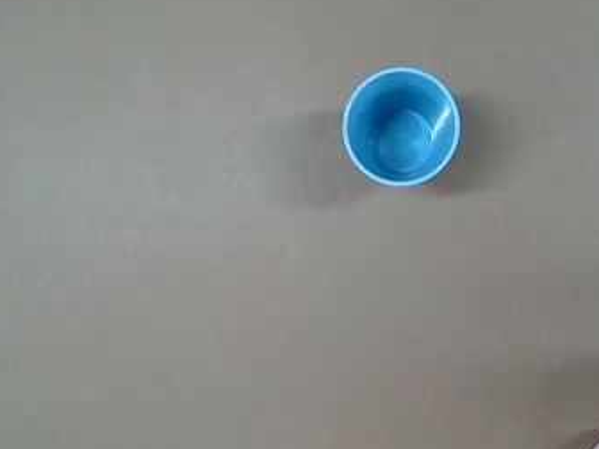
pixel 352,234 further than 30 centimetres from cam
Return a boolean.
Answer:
True
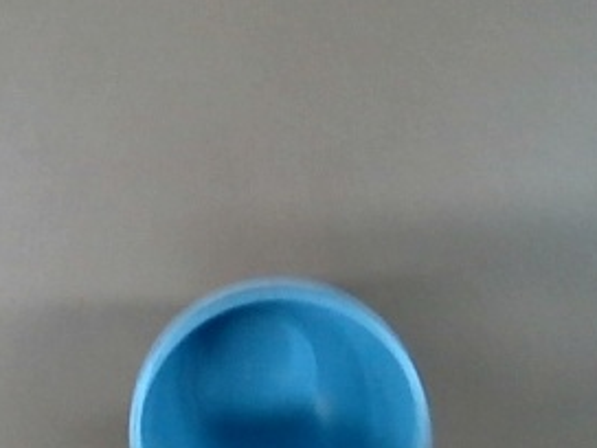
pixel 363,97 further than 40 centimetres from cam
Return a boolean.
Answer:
False
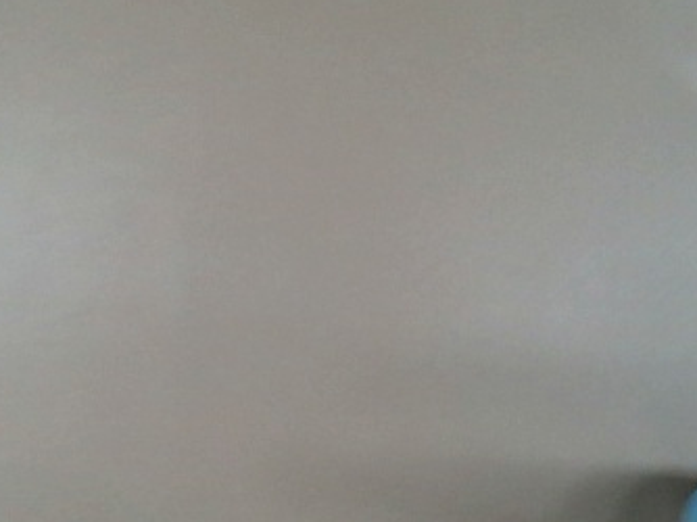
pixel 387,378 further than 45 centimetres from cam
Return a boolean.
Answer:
True
